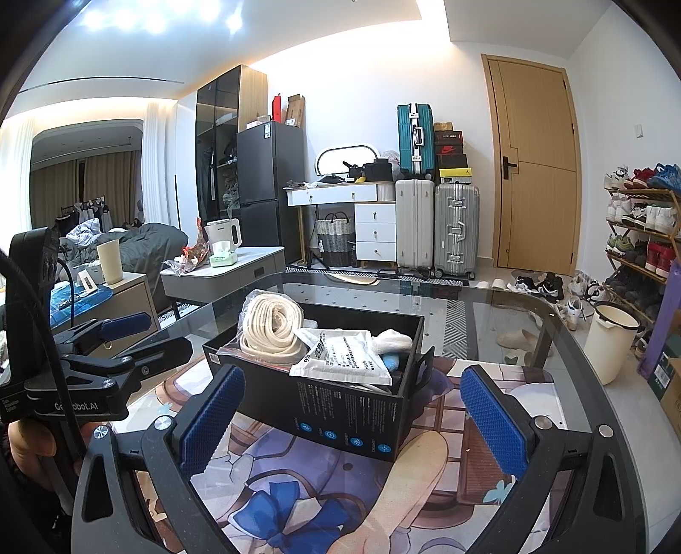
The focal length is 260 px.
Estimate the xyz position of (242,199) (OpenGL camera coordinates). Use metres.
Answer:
(-1.134, 0.977, -2.383)

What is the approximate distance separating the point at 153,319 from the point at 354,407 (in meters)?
0.811

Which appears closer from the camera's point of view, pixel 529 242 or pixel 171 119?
pixel 529 242

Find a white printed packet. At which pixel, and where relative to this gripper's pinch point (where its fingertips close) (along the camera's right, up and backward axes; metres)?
(341, 356), offset (-0.011, -0.011, -0.069)

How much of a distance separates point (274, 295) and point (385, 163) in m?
2.010

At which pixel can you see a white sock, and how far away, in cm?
[394, 339], 20.5 cm

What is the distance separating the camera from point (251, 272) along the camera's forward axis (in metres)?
1.250

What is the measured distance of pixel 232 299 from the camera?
53.0 cm

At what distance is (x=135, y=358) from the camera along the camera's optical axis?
10.9cm

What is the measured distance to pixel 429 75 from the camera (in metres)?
1.752

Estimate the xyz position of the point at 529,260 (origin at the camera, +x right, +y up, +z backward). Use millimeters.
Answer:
(1688, 332, -2087)

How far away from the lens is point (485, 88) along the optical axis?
1.621 meters

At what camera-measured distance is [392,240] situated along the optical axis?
207.4 centimetres

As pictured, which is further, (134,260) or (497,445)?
(134,260)

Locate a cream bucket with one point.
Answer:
(613, 341)

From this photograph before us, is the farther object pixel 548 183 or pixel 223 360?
pixel 548 183

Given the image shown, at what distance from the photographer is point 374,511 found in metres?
0.133

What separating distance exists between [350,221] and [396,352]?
6.953ft

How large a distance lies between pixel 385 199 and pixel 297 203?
2.638ft

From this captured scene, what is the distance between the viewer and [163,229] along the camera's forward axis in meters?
1.714

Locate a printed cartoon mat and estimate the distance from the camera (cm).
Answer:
(298, 490), 14.9 cm

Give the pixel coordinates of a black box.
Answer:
(341,409)
